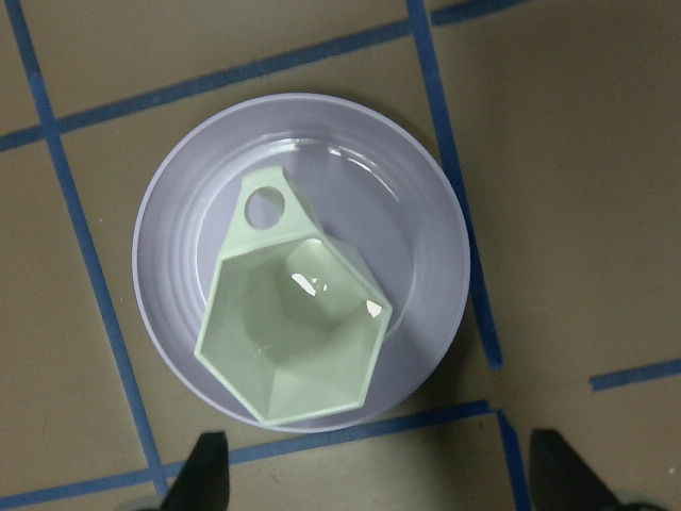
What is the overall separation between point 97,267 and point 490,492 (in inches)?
11.72

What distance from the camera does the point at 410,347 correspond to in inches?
11.89

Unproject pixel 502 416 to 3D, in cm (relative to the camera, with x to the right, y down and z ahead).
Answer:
(10.1, 10.4, 31.6)

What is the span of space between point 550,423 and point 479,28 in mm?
247

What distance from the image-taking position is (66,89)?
306mm

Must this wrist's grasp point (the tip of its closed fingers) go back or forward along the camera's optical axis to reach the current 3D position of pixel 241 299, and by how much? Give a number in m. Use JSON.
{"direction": "forward", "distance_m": 0.091}

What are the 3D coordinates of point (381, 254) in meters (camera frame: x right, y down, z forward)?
(0.022, 0.000, 0.302)

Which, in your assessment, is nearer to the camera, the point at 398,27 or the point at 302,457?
the point at 398,27

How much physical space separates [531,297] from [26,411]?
34.9cm

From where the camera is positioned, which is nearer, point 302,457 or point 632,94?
point 632,94

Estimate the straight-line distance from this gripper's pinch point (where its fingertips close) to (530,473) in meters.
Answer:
0.046

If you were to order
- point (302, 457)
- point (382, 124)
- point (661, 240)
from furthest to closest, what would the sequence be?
point (302, 457)
point (661, 240)
point (382, 124)

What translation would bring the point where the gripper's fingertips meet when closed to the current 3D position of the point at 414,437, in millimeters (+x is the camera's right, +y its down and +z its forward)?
(34, 61, 162)

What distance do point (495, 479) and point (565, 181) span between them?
197mm

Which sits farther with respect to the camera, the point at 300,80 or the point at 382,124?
the point at 300,80

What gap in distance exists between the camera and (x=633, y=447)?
0.313m

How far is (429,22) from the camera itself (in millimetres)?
285

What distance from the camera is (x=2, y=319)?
332mm

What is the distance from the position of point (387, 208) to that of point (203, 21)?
6.16 inches

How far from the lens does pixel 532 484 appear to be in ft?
0.476

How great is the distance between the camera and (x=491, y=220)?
299 millimetres

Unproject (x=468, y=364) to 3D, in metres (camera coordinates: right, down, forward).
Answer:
(0.079, 0.070, 0.313)

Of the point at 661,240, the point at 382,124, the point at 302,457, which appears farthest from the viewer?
the point at 302,457

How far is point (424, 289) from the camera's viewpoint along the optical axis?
29.9 centimetres

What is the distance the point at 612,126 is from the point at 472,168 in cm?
8.3

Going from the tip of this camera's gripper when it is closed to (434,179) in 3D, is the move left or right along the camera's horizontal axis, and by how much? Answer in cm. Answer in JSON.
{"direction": "right", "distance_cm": 3.8}

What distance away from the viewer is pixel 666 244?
0.964 ft
